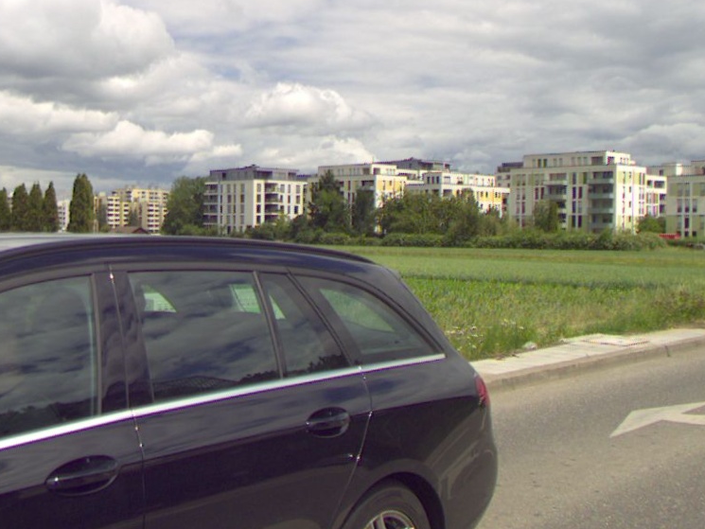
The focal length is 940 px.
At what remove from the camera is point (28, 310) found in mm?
2678

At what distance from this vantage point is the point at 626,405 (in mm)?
8812

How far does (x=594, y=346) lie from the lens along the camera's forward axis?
11.9 metres

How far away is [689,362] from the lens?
11.9 meters

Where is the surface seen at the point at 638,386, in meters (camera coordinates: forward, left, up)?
(9.84, -2.53, -1.09)

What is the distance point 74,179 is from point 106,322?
79.4 feet

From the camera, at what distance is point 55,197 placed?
28.6 metres

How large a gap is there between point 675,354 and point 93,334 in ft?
32.0

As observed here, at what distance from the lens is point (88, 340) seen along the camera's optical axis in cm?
407

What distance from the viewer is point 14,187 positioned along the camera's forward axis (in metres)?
29.6

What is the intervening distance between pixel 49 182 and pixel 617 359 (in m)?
21.4

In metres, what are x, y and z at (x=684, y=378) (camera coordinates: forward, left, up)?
(10.54, -3.14, -1.08)

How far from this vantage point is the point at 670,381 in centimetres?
1036

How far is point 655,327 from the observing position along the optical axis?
47.6ft

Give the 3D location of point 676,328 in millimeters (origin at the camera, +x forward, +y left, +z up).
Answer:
(14538, -4235, -838)
